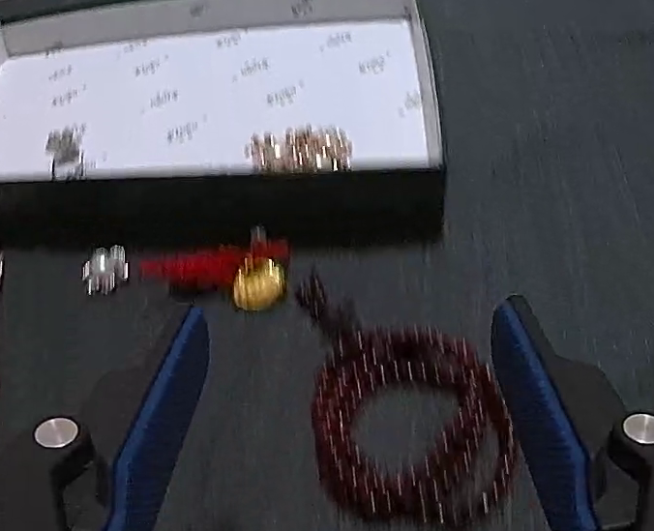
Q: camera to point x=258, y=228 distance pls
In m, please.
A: Looks like 0.243 metres.
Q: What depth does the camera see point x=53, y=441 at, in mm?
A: I'd say 76 millimetres.
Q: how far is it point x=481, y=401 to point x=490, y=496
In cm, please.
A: My estimate is 3.0 centimetres.
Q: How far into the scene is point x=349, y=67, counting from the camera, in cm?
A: Maybe 33.6 centimetres.
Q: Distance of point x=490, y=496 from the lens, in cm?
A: 16.2 centimetres.
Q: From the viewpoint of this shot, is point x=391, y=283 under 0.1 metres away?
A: nope
